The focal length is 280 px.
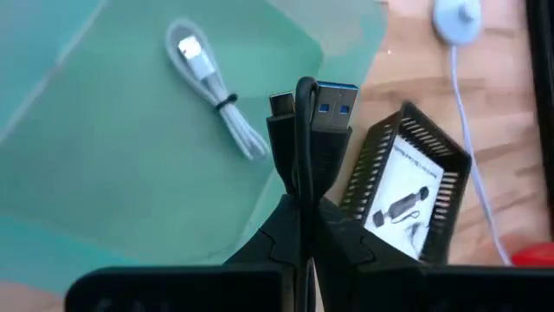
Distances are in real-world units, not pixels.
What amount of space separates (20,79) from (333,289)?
0.703ft

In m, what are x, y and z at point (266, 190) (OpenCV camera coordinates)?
(-0.011, 0.027, 0.242)

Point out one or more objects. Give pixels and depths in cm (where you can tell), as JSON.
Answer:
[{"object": "card tray", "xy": [407, 191], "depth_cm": 26.6}, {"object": "bin", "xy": [105, 174], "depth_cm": 18.9}, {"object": "silver-white cable", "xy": [217, 90]}]

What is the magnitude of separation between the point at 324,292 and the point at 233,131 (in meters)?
0.15

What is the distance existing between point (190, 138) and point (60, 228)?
0.330ft

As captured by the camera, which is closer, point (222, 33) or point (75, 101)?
point (75, 101)

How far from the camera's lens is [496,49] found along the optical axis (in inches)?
16.24

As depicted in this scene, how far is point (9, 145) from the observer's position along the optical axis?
0.17 m

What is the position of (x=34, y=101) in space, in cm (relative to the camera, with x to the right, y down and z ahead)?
(-15.3, -3.5, 17.3)

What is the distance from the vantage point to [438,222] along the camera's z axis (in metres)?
0.28

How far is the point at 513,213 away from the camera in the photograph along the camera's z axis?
42.5 centimetres

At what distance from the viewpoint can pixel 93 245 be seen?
185 mm

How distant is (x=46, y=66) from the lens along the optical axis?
0.17m

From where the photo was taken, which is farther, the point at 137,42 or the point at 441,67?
the point at 441,67

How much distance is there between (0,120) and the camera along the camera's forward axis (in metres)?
0.17

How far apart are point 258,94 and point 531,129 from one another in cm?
47.9

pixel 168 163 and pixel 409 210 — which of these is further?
pixel 409 210

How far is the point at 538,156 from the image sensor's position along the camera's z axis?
1.520ft
